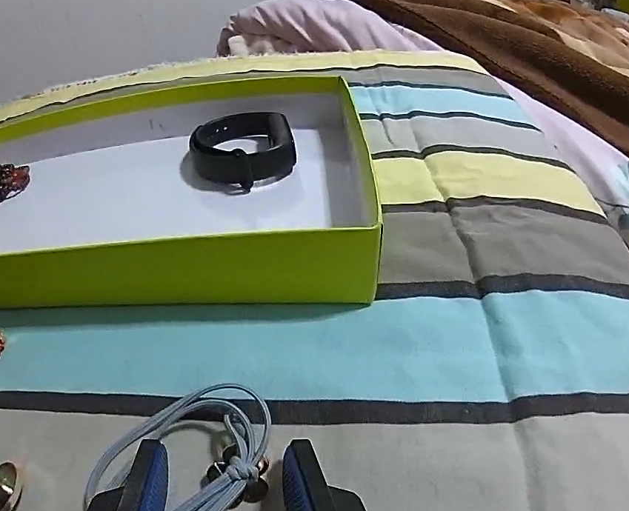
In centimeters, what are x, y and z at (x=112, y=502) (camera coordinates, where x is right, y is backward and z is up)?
(-4.2, -7.9, -5.2)

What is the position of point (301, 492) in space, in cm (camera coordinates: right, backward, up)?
(-0.1, -8.9, -5.0)

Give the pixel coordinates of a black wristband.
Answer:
(243, 152)

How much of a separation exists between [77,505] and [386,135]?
9.48 inches

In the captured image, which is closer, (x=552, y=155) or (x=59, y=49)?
(x=552, y=155)

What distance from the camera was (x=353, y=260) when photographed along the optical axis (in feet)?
0.49

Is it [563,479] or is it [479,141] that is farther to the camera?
[479,141]

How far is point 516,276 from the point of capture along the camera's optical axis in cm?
17.3

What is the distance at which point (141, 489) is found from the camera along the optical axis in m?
0.08

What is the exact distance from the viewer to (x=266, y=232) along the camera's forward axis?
0.468 ft

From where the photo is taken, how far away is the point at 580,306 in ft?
0.53

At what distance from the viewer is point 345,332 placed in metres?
0.15

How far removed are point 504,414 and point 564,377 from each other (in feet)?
0.10

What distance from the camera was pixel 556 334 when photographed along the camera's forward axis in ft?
0.50

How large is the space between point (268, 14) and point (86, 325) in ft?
1.99

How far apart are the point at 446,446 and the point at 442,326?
0.149 feet

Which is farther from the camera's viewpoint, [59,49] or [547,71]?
[59,49]

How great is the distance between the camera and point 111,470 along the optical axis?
115 millimetres
